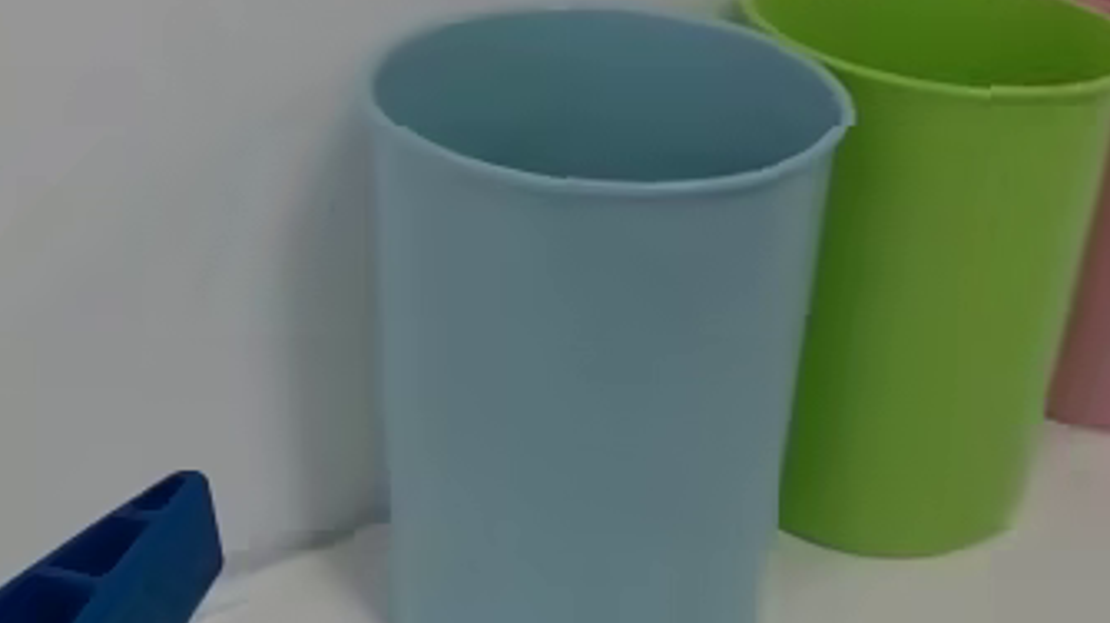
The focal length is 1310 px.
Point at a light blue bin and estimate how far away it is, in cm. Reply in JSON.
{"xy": [598, 359], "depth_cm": 40.0}
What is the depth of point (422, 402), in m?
0.43
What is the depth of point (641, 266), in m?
0.39
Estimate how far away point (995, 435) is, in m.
0.56
